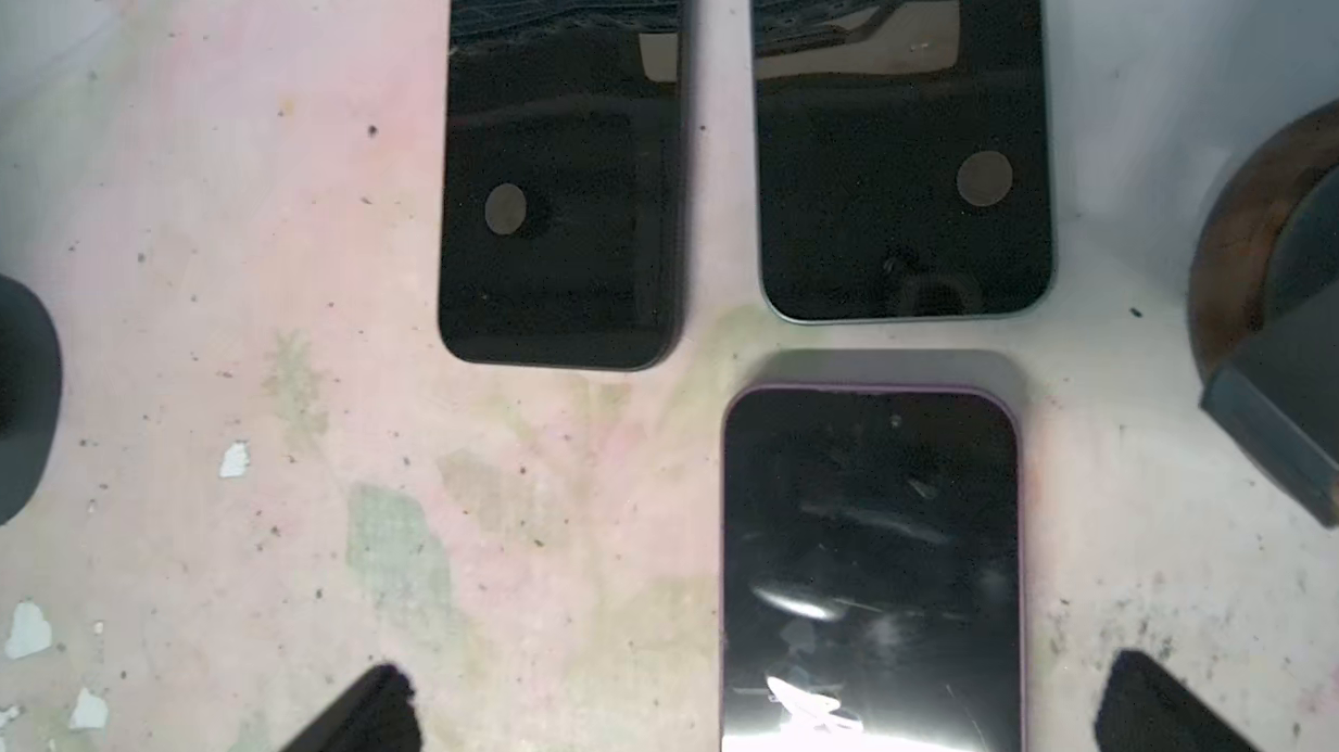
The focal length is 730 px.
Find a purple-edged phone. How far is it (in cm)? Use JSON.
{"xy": [871, 612], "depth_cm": 17.5}
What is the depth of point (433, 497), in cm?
21.4
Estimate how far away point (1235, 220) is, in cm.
16.4
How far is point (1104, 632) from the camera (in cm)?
17.1
